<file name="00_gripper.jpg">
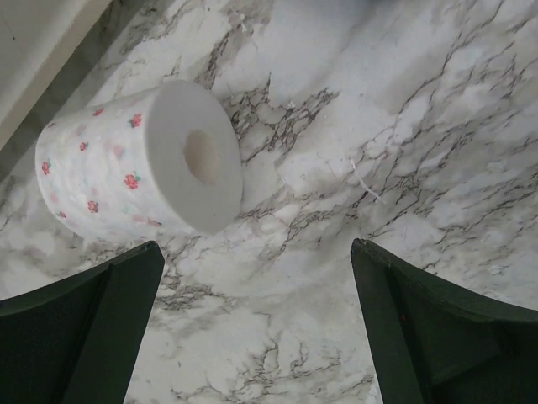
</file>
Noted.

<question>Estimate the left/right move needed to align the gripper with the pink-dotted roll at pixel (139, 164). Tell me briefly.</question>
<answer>Something like 7.0 centimeters to the left.</answer>
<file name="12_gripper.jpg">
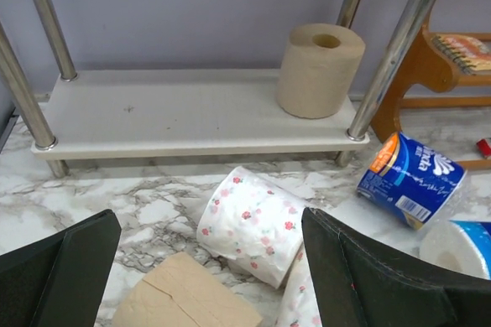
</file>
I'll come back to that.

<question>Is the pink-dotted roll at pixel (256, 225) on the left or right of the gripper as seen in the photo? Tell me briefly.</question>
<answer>My answer: right.</answer>
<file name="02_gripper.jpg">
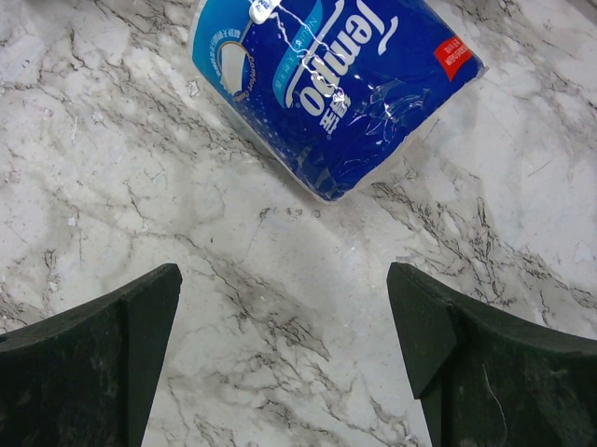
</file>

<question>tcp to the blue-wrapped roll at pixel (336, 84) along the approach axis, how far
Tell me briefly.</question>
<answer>About 6.5 centimeters along the axis.</answer>
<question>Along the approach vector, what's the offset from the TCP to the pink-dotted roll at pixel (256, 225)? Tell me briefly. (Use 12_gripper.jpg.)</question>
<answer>11.1 centimeters.</answer>
